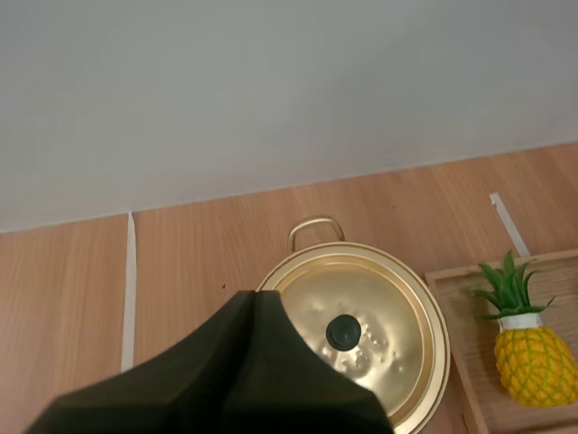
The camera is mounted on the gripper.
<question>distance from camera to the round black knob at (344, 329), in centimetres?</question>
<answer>approximately 29 cm</answer>
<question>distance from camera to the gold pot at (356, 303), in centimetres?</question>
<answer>approximately 31 cm</answer>
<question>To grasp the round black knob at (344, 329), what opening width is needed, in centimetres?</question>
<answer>approximately 3 cm</answer>
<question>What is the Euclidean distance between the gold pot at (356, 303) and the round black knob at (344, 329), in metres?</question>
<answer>approximately 0.03 m</answer>
